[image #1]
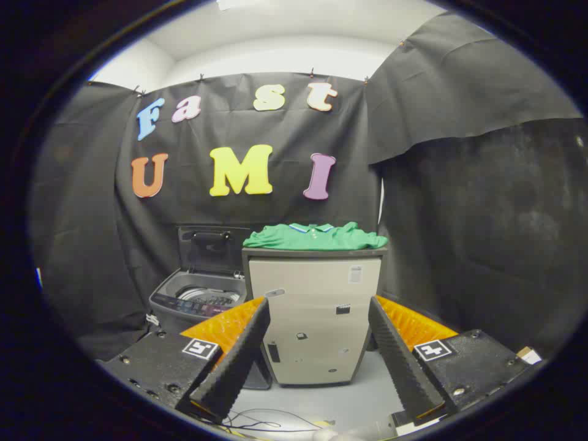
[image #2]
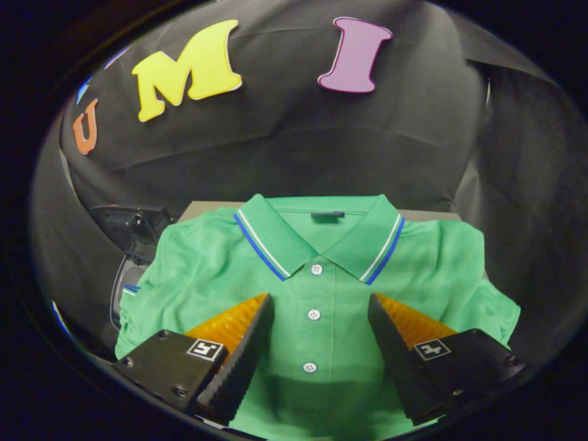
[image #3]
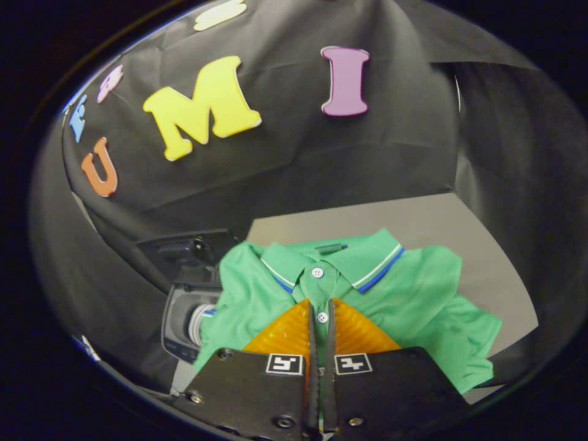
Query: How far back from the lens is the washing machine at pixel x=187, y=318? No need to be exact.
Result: Approx. 51 cm
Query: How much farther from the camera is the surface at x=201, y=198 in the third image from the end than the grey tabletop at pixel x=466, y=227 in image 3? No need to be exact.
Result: 87 cm
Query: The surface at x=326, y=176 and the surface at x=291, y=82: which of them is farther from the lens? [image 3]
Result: The surface at x=326, y=176
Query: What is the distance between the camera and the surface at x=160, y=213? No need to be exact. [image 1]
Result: Approx. 106 cm
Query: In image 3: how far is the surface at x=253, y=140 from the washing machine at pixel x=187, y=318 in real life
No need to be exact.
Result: Approx. 69 cm
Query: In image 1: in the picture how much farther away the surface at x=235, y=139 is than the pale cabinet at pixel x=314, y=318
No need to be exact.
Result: Approx. 49 cm
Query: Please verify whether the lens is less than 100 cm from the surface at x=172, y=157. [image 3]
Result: Yes
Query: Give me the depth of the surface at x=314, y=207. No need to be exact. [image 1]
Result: Approx. 110 cm
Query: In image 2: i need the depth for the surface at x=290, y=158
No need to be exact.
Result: Approx. 54 cm
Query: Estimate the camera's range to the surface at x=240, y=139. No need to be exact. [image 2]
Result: Approx. 50 cm
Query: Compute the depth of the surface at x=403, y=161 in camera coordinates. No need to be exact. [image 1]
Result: Approx. 76 cm
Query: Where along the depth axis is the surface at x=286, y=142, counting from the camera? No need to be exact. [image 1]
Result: Approx. 103 cm
